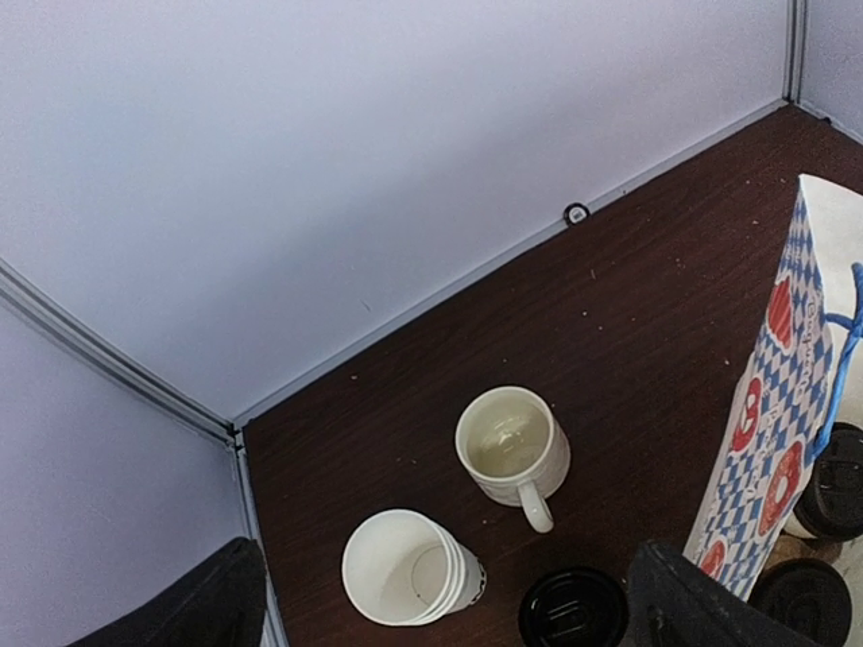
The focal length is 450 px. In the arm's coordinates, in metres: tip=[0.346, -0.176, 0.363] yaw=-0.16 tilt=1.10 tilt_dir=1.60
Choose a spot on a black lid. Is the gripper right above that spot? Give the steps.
Black lid: pixel (573, 607)
Where the gripper would land: (575, 607)
Gap right in the image ≈ -0.002 m
Gap up in the image ≈ 0.000 m
Image right, in the arm's axes = (cos(yaw), sin(yaw)) = (cos(-0.16), sin(-0.16)) = (0.987, -0.159)
Image up, in the arm's axes = (-sin(yaw), cos(yaw)) = (0.159, 0.987)
Move = gap right × image right + gap up × image up = -0.002 × (0.987, -0.159) + 0.000 × (0.159, 0.987) = (-0.002, 0.000) m
New position = tip + move = (0.346, -0.176) + (-0.002, 0.000) = (0.344, -0.176) m
Distance to move = √((-0.002)² + 0.000²) = 0.002 m
Lined up (within 0.02 m)? 0.002 < 0.02, so yes
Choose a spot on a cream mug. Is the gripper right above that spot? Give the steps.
Cream mug: pixel (510, 441)
Where the gripper would land: (575, 607)
Gap right in the image ≈ -0.053 m
Gap up in the image ≈ 0.174 m
Image right, in the arm's axes = (cos(yaw), sin(yaw)) = (cos(-0.16), sin(-0.16)) = (0.987, -0.159)
Image up, in the arm's axes = (-sin(yaw), cos(yaw)) = (0.159, 0.987)
Move = gap right × image right + gap up × image up = -0.053 × (0.987, -0.159) + 0.174 × (0.159, 0.987) = (-0.025, 0.180) m
New position = tip + move = (0.346, -0.176) + (-0.025, 0.180) = (0.321, 0.004) m
Distance to move = √((-0.025)² + 0.180²) = 0.182 m
Lined up (within 0.02 m)? 0.182 ≥ 0.02, so no
